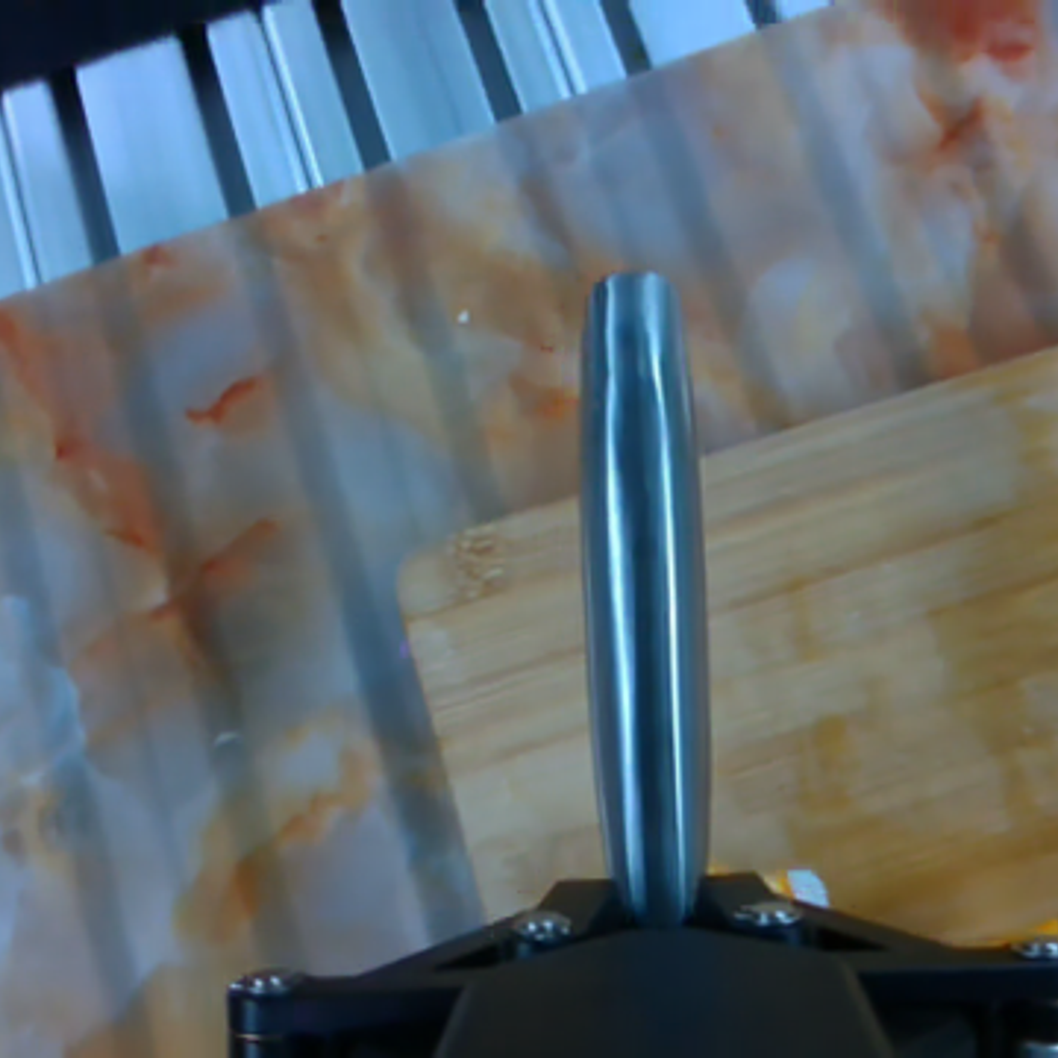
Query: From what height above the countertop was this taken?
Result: The camera is at 33.8 centimeters.
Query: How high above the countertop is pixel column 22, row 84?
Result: It's 0.0 centimeters up.
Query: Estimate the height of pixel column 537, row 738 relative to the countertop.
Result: Its height is 1.6 centimeters.
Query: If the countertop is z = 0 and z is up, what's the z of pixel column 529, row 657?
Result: It's 1.6 centimeters up.
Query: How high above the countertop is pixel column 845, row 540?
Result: It's 1.7 centimeters up.
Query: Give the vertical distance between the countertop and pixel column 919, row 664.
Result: It's 1.6 centimeters up.
